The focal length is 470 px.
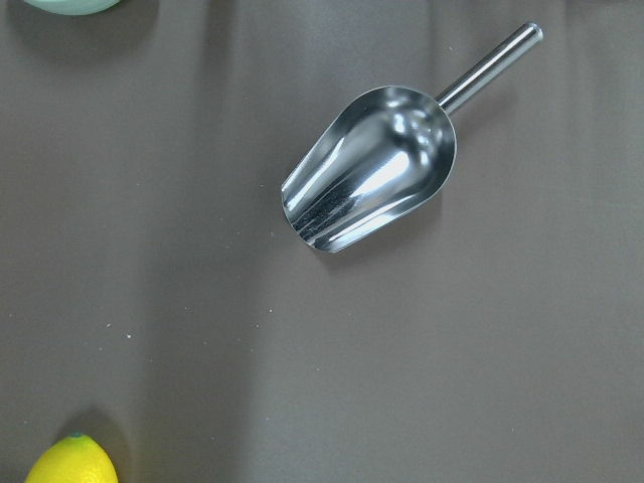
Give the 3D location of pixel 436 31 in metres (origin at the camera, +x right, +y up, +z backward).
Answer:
(0.098, 0.181, -0.404)

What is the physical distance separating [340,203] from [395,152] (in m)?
0.06

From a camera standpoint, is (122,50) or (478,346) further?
(122,50)

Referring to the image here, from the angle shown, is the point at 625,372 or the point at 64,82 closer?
the point at 625,372

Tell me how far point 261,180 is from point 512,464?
30.6 centimetres

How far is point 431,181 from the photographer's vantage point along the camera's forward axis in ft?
1.16

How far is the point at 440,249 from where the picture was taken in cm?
38.5

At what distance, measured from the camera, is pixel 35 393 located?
0.38 metres

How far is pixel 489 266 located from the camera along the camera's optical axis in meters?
0.38

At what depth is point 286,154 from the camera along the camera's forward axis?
1.292 ft

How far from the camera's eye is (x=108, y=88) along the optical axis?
0.40 metres

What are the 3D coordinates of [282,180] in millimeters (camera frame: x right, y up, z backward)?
(-35, 50, -392)

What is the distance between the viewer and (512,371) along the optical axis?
1.233ft

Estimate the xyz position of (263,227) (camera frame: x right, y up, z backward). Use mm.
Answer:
(-50, 10, -388)

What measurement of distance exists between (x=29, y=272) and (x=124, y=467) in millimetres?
177

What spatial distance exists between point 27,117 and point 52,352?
0.659ft

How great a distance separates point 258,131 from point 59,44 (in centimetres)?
19.1

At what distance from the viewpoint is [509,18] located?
15.94 inches

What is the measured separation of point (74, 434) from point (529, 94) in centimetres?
45.7

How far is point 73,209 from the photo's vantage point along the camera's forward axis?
1.279ft
